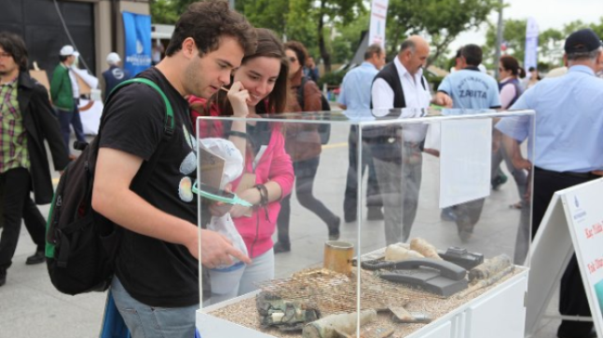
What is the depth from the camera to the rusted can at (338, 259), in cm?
190.0
